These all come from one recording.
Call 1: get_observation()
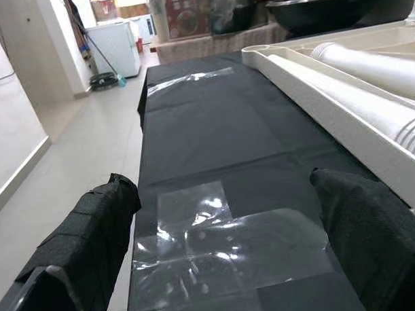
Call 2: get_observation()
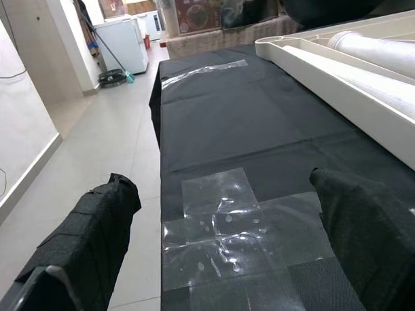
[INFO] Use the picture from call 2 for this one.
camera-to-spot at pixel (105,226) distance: 3.0 in.
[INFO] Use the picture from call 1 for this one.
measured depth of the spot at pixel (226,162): 10.4 in.
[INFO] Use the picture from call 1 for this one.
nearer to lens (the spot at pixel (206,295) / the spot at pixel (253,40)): The spot at pixel (206,295).
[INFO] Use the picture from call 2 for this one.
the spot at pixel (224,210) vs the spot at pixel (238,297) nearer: The spot at pixel (238,297).
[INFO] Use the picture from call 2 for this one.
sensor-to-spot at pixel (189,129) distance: 12.9 in.
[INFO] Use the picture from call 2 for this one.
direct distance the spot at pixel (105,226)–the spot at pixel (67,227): 0.4 in.
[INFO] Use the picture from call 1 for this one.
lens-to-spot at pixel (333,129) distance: 10.6 in.
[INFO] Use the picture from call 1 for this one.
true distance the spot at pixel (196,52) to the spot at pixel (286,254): 45.0 in.
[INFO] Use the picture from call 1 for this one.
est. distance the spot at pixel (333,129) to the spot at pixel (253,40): 41.1 in.
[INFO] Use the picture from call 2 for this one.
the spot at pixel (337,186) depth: 3.4 in.
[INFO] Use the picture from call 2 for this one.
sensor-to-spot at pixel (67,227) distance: 2.7 in.
